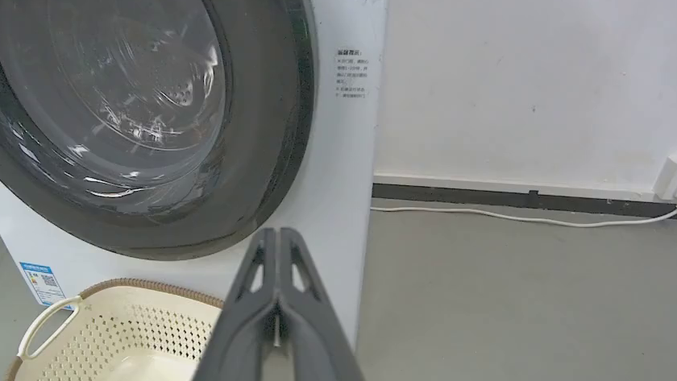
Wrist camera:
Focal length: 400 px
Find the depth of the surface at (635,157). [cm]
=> 98.9 cm
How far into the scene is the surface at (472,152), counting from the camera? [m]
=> 1.007 m
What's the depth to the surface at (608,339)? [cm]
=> 73.3 cm
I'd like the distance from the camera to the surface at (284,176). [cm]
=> 41.7 cm
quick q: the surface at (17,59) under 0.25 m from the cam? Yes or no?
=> No
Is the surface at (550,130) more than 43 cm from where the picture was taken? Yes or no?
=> Yes
